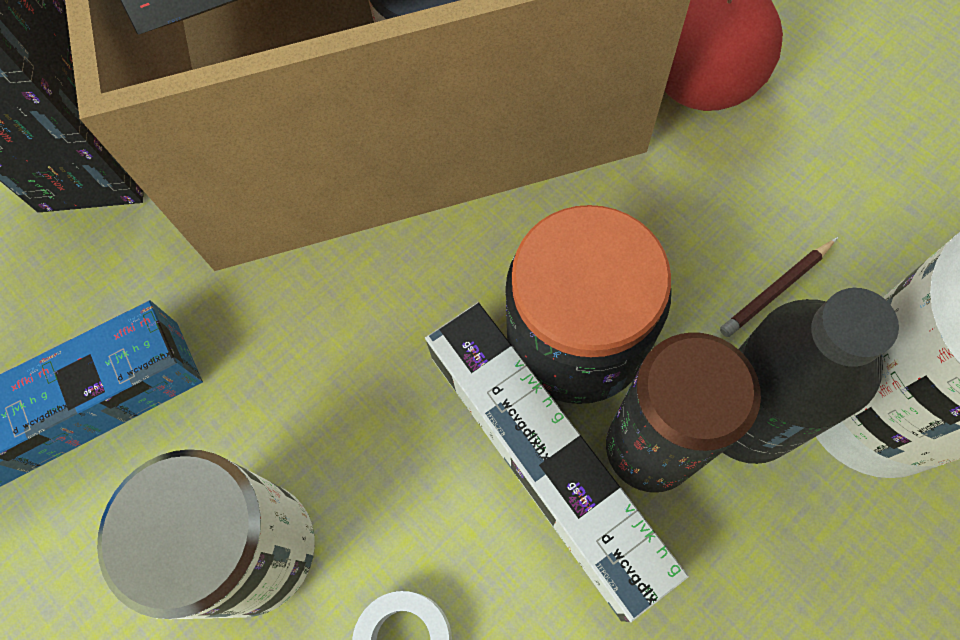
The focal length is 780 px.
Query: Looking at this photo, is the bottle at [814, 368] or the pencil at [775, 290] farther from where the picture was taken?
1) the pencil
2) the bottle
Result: 1
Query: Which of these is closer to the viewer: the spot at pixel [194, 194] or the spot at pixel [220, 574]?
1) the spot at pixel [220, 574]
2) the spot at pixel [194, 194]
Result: 1
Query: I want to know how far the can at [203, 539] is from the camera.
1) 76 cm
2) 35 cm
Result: 2
